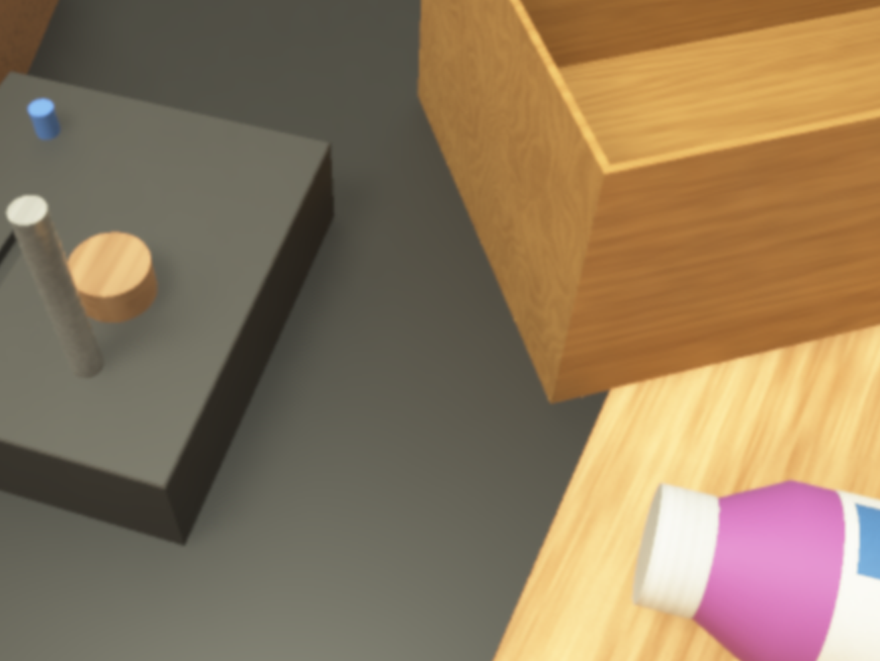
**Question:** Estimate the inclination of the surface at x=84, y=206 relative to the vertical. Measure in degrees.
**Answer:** 90

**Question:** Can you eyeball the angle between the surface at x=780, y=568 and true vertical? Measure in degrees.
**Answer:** 54

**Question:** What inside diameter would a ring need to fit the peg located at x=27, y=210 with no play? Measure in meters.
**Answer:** 0.008

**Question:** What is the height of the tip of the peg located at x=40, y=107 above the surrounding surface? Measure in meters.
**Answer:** 0.009

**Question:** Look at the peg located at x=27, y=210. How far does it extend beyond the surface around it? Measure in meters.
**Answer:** 0.058

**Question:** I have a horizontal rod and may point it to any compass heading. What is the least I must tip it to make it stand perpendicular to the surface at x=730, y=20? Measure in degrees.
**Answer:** 0

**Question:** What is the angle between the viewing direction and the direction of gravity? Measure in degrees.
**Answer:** 36

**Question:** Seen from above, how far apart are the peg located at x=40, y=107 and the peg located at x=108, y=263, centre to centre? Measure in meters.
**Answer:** 0.068

